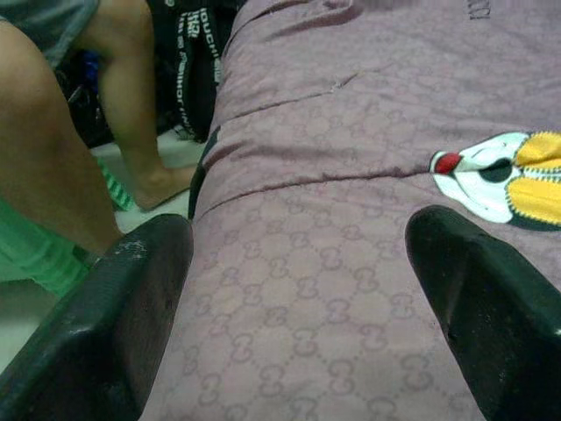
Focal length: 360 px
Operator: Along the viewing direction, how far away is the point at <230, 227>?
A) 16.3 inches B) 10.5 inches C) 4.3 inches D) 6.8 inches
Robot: B)
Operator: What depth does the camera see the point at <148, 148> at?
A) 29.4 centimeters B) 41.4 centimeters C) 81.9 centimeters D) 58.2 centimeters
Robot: C)
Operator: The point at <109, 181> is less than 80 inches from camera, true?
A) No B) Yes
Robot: B)
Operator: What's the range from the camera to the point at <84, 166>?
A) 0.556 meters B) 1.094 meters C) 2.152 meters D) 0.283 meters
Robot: A)
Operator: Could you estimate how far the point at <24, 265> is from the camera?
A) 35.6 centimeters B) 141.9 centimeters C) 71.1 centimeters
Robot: C)
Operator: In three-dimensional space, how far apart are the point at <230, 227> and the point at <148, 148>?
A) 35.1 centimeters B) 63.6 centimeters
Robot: B)
